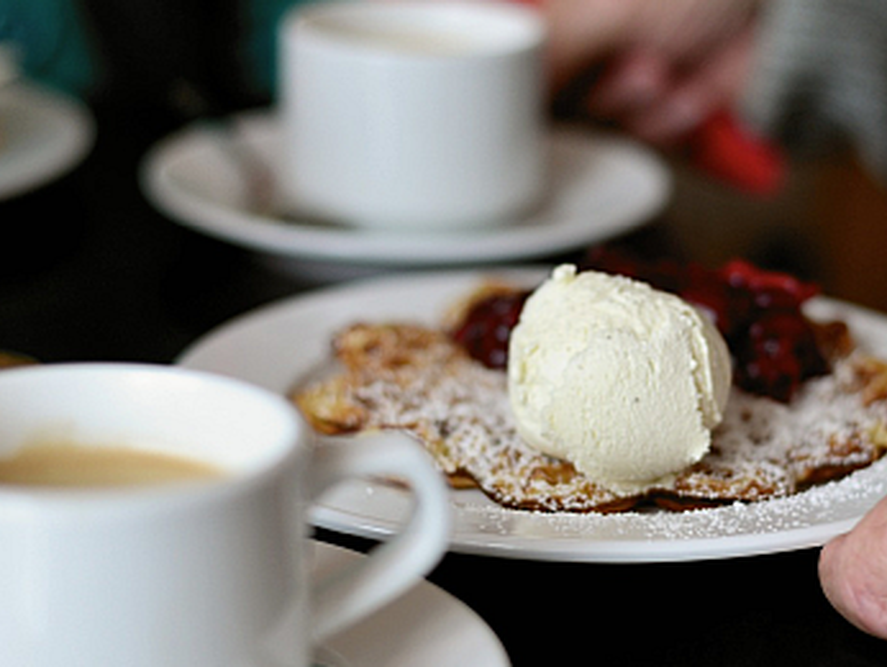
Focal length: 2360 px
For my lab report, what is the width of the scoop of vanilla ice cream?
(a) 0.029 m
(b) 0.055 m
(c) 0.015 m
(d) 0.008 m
b
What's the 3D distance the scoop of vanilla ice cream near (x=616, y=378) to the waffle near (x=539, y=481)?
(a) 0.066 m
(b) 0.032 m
b
